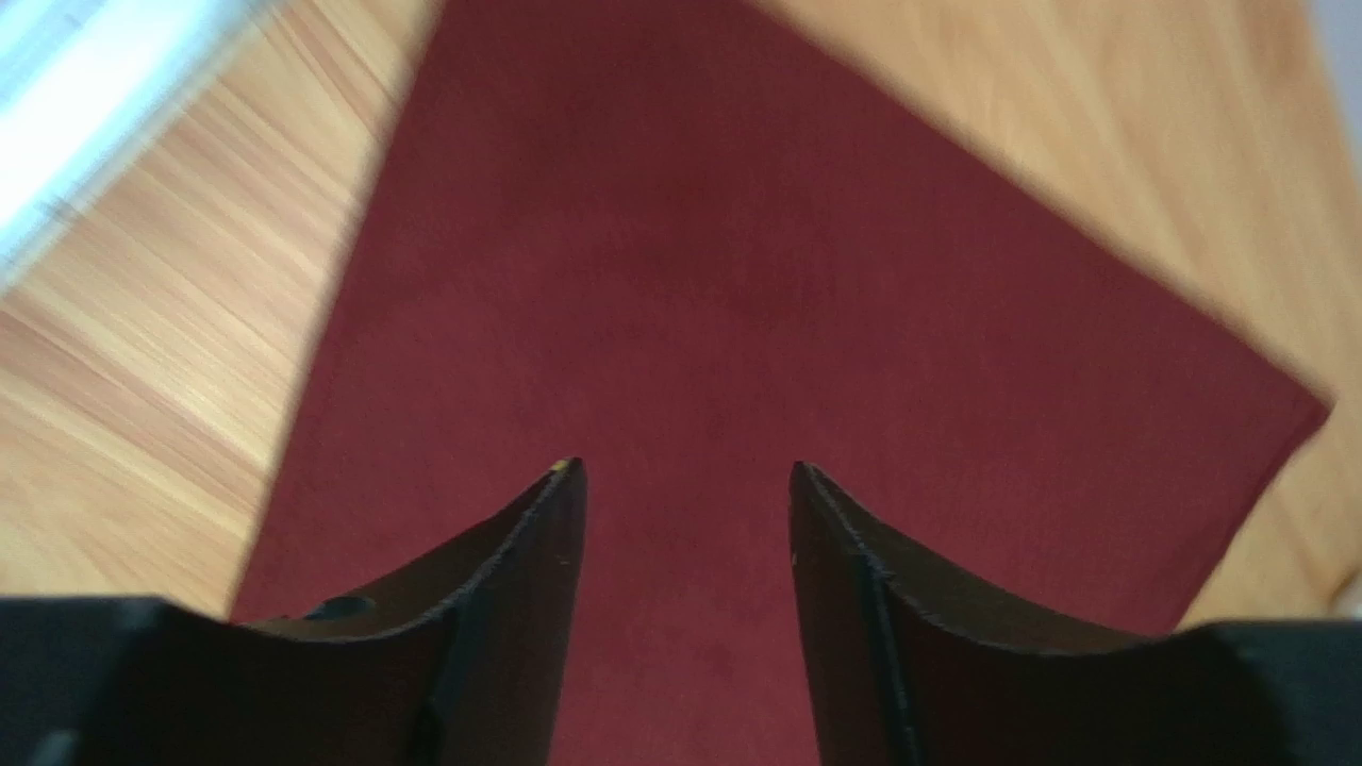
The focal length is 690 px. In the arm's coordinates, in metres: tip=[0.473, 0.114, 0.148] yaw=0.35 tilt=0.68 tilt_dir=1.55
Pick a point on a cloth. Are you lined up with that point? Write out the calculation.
Cloth: at (697, 283)
Where the gripper would land, going straight down: (597, 358)
Error right in the image ≈ 0.040 m
Error up in the image ≈ 0.028 m
Image right, in the arm's axes = (cos(yaw), sin(yaw)) = (cos(0.35), sin(0.35)) = (0.939, 0.343)
Image up, in the arm's axes = (-sin(yaw), cos(yaw)) = (-0.343, 0.939)
Move = error right · image right + error up · image up = 0.040 · (0.939, 0.343) + 0.028 · (-0.343, 0.939) = (0.028, 0.040) m
Target = tip + move = (0.473, 0.114) + (0.028, 0.040) = (0.501, 0.154) m
Length of the move = √(0.028² + 0.040²) = 0.049 m
Lined up (within 0.02 m)? 0.049 ≥ 0.02, so no
